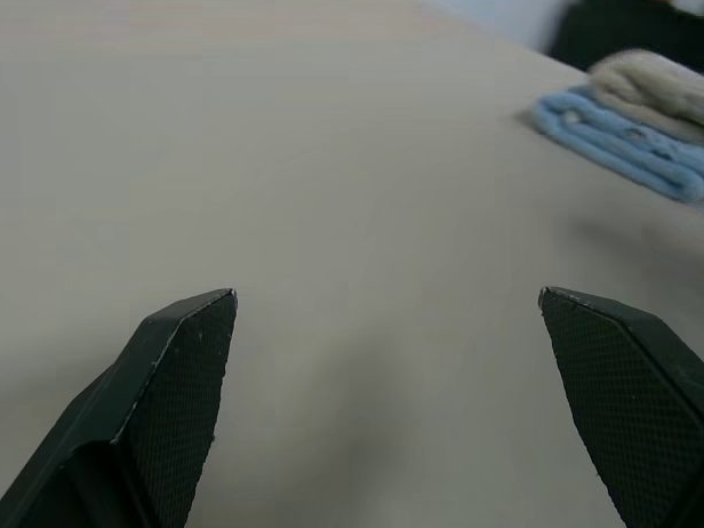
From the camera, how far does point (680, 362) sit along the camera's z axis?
2.57 inches

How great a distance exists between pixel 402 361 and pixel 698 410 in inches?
4.56

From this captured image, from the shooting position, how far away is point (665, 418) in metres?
0.06

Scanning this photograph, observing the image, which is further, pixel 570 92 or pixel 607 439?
pixel 570 92

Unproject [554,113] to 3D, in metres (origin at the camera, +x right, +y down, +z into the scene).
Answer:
(0.188, -0.140, 0.416)

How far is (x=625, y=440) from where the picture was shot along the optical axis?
0.233 ft

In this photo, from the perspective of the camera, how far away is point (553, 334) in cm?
9.6

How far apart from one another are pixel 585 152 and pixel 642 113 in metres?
0.07

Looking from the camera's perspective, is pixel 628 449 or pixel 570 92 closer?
pixel 628 449

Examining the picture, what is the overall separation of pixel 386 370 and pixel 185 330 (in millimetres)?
102

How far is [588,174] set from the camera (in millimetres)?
374

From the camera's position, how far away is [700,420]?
0.188 feet

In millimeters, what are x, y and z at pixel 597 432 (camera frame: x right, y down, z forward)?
(43, 30, 79)

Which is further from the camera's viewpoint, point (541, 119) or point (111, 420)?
point (541, 119)

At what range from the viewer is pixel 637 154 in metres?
0.38

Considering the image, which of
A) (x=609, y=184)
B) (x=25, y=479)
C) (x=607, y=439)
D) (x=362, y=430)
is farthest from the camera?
(x=609, y=184)

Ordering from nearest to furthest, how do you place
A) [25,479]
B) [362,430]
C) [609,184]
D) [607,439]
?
[25,479], [607,439], [362,430], [609,184]

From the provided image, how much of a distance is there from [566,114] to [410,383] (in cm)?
35.2

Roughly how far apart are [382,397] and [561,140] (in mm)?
349

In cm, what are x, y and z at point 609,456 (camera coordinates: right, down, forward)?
(4.3, 3.2, 7.5)

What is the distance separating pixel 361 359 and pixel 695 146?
0.39 meters

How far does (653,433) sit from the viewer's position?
65mm

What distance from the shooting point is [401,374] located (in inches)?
6.48
